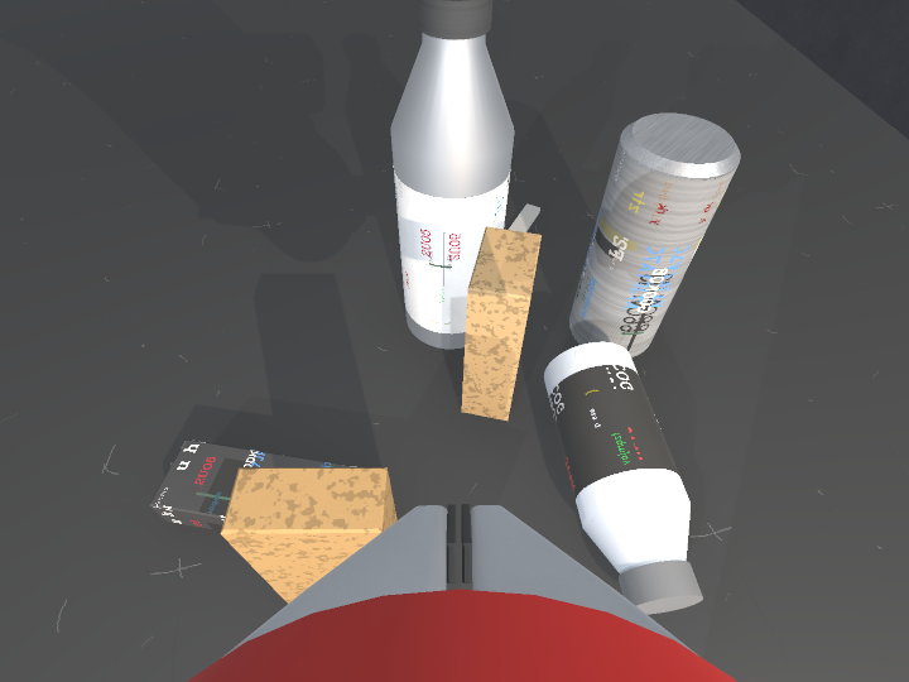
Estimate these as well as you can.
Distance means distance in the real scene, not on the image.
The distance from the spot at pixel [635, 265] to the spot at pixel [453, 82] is 4.9 inches.
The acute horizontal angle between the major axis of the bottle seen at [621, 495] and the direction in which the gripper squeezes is 84 degrees.
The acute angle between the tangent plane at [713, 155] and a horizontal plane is 1 degree.
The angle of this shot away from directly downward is 40 degrees.
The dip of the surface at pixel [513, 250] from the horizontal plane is 0 degrees.
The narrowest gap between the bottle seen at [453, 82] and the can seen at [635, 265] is 1.9 inches.
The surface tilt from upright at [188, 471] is 90 degrees.
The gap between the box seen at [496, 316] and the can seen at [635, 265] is 1.6 inches.
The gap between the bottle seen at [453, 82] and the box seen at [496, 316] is 0.3 inches.
